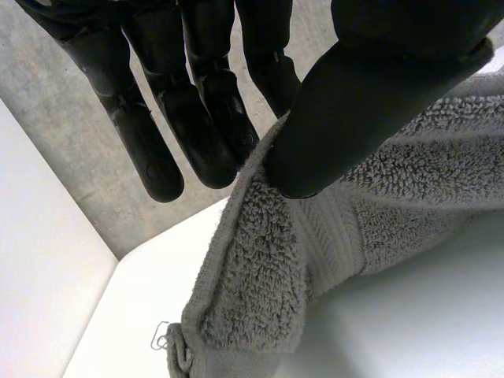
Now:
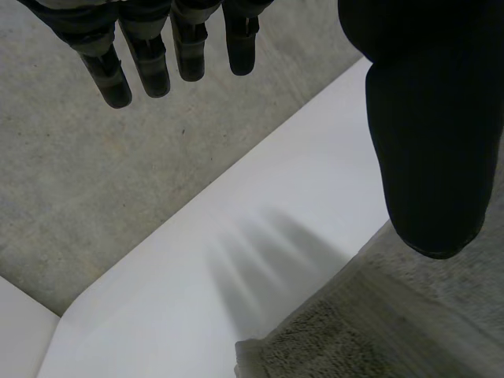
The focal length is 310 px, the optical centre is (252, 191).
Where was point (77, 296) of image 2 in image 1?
[134, 248]
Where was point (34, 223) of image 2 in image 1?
[117, 180]
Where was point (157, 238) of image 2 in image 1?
[209, 213]
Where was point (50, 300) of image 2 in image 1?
[113, 246]
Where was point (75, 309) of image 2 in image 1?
[133, 256]
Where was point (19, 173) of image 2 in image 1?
[117, 139]
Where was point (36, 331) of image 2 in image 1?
[103, 264]
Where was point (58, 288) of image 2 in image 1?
[121, 237]
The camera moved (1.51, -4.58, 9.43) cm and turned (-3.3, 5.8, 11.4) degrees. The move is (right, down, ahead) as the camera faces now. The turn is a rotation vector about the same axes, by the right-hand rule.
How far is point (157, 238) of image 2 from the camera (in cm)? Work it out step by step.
Same point in image 1: (209, 213)
Lens distortion: small
Without the rotation = (209, 213) rotated by (3.3, -5.8, -11.4) degrees = (180, 207)
Shift in y = 207 - 238 = -31 px
Pixels from centre = 207 - 191 = 16 px
Depth = (focal length · move down - pixels from centre · move ahead) / shift = (310 · (-4.58) - 16 · 9.43) / (-31) = (-1419.8 - 150.88) / (-31) = -1570.68 / (-31) = 50.7 cm
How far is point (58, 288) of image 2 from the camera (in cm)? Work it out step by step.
Same point in image 1: (121, 237)
Lens distortion: small
Without the rotation = (121, 237) rotated by (3.3, -5.8, -11.4) degrees = (95, 250)
Shift in y = 250 - 288 = -38 px
Pixels from centre = 250 - 191 = 59 px
Depth = (focal length · move down - pixels from centre · move ahead) / shift = (310 · (-4.58) - 59 · 9.43) / (-38) = (-1419.8 - 556.37) / (-38) = -1976.17 / (-38) = 52.0 cm
